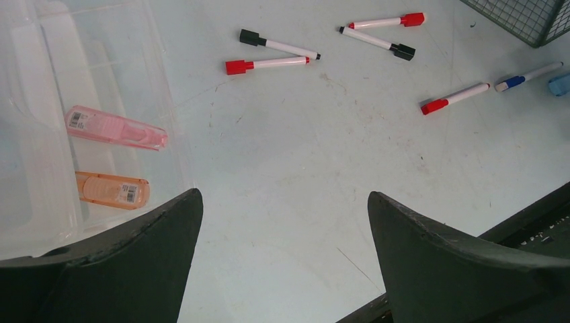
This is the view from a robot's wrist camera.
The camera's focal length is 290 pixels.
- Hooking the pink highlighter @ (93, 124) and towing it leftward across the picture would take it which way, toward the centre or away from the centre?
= away from the centre
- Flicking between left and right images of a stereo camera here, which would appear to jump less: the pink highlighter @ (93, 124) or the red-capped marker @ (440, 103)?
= the red-capped marker
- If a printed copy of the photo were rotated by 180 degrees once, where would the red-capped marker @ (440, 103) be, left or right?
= left
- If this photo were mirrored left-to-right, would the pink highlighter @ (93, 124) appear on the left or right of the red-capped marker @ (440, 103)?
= right
